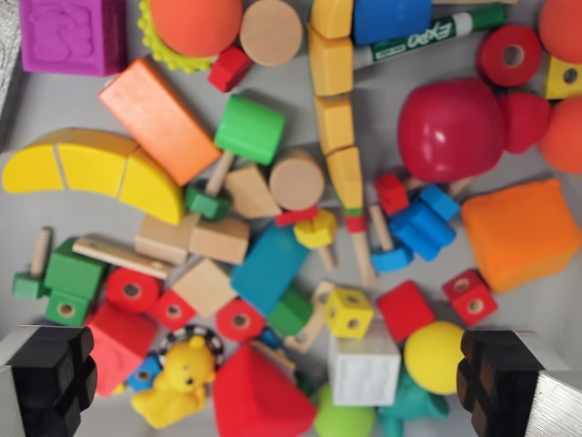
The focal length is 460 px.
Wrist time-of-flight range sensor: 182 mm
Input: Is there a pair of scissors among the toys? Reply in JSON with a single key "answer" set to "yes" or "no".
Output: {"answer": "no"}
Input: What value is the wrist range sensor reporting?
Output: 182 mm
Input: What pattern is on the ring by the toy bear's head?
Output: black and white stripes
Input: Could you estimate how far the red wedge at (x=255, y=396) is from the camera (centimetres)? Answer in a sentence.
Output: Along the camera's viewing axis, the red wedge at (x=255, y=396) is 39.5 centimetres out.
Input: In three-dimensional space, how far apart are the yellow bear at (x=182, y=378) and the white cube at (x=364, y=369) (centimetres)? Answer in a sentence.
Output: The distance separating the yellow bear at (x=182, y=378) and the white cube at (x=364, y=369) is roughly 16.4 centimetres.
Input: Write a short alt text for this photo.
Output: A robot gripper's view of colourful toys and wooden blocks scattered over a pale grey surface.
